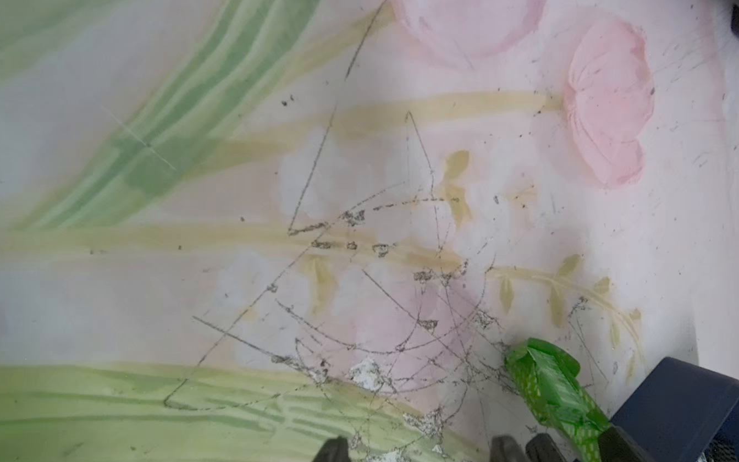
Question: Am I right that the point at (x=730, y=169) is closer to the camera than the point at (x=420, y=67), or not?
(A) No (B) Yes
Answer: (A)

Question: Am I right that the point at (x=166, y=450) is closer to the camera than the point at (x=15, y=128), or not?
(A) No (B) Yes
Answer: (A)

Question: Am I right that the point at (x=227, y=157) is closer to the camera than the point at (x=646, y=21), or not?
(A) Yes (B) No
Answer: (A)

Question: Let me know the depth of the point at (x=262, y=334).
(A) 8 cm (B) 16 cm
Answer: (B)

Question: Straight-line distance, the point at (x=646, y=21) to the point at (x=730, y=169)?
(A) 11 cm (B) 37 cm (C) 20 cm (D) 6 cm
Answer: (C)

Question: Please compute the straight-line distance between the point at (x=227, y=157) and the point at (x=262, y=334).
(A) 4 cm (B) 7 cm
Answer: (B)

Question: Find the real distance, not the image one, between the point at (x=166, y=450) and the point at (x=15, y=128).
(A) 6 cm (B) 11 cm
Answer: (B)

